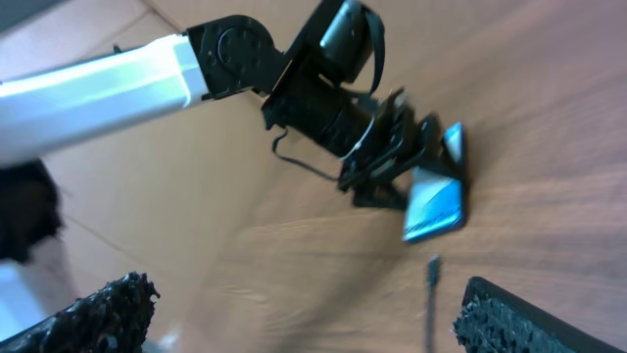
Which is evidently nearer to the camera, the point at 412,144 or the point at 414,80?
the point at 412,144

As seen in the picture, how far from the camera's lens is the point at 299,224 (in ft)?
2.070

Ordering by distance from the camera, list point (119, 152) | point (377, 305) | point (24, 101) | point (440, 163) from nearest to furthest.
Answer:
point (24, 101), point (440, 163), point (377, 305), point (119, 152)

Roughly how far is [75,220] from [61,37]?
500mm

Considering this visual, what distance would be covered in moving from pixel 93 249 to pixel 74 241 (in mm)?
48

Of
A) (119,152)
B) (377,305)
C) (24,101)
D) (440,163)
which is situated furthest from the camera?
(119,152)

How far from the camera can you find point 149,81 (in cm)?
25.0

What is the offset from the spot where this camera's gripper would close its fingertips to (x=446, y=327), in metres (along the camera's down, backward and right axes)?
(0.088, -0.160, 0.110)

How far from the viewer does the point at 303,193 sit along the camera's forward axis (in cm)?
72.2

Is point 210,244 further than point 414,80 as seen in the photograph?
Yes

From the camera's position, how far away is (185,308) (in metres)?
0.870

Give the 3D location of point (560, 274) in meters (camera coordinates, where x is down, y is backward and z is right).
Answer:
(0.067, -0.214, 0.171)

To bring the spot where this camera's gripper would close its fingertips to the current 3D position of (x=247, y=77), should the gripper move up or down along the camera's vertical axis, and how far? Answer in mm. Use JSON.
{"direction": "up", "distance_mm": 114}

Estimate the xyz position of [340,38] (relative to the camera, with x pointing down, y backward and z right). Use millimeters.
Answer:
(-119, -276, 26)

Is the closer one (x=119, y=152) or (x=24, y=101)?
(x=24, y=101)

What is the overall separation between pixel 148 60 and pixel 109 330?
8.96 inches

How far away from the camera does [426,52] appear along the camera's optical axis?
641 millimetres

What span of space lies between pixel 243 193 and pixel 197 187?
0.478ft

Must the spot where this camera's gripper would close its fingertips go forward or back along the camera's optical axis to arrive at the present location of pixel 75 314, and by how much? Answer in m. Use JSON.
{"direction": "back", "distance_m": 0.029}

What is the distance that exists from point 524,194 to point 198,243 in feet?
2.768

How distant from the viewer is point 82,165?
0.823m

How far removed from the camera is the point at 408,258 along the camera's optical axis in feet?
1.105

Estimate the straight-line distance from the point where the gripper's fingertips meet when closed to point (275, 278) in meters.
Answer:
0.494

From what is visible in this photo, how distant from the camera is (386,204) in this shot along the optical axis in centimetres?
37.1

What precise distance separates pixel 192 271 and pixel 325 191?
0.513m

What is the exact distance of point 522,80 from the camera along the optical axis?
0.367 meters

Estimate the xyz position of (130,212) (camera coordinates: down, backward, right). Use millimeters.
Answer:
(100, -852, -485)
